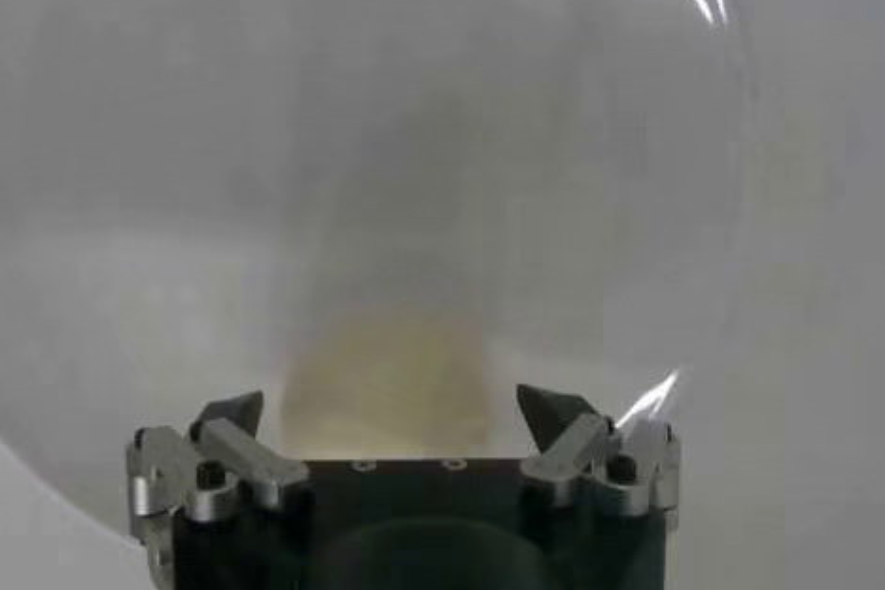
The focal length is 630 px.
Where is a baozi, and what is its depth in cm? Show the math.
Position in the image: (390, 373)
Opposite edges: (285, 390), (485, 382)
Span in pixels = sqrt((485 - 285)**2 + (390 - 382)**2) = 200 px
Physical span ~ 8.2 cm
Distance = focal length * physical span / span in pixels = 630 * 8.2 / 200 = 25.8 cm
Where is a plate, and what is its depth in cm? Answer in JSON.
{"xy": [229, 146], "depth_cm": 23.4}
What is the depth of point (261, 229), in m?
0.239
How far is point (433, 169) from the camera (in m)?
0.247
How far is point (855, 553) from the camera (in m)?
0.317
